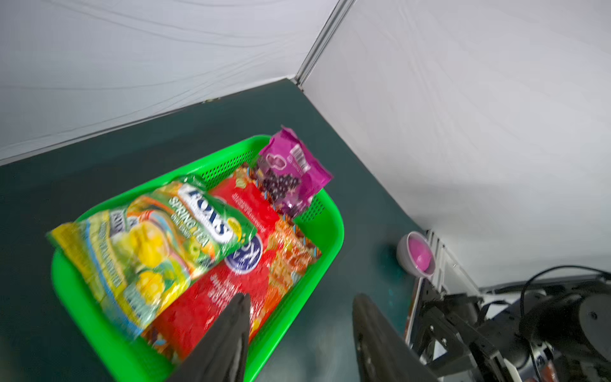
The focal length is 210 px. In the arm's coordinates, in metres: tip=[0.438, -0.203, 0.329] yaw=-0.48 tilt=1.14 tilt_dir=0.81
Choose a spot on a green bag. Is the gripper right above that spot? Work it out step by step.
Green bag: at (159, 245)
Where the gripper would land: (195, 330)
Error right in the image ≈ -0.073 m
Error up in the image ≈ 0.069 m
Image right, in the arm's axes = (cos(yaw), sin(yaw)) = (cos(-0.48), sin(-0.48)) = (0.887, -0.462)
Image up, in the arm's axes = (-sin(yaw), cos(yaw)) = (0.462, 0.887)
Move = error right × image right + error up × image up = -0.073 × (0.887, -0.462) + 0.069 × (0.462, 0.887) = (-0.033, 0.095) m
Goal = tip + move = (0.438, -0.203) + (-0.033, 0.095) = (0.405, -0.108) m
Distance to move = √((-0.033)² + 0.095²) = 0.101 m
Lined up (within 0.02 m)? 0.101 ≥ 0.02, so no
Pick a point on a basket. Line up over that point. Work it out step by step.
Basket: at (335, 227)
Where the gripper would land: (195, 330)
Error right in the image ≈ 0.210 m
Error up in the image ≈ 0.164 m
Image right, in the arm's axes = (cos(yaw), sin(yaw)) = (cos(-0.48), sin(-0.48)) = (0.887, -0.462)
Image up, in the arm's axes = (-sin(yaw), cos(yaw)) = (0.462, 0.887)
Move = error right × image right + error up × image up = 0.210 × (0.887, -0.462) + 0.164 × (0.462, 0.887) = (0.262, 0.048) m
Goal = tip + move = (0.438, -0.203) + (0.262, 0.048) = (0.700, -0.155) m
Distance to move = √(0.262² + 0.048²) = 0.266 m
Lined up already (within 0.02 m)? 0.266 ≥ 0.02, so no
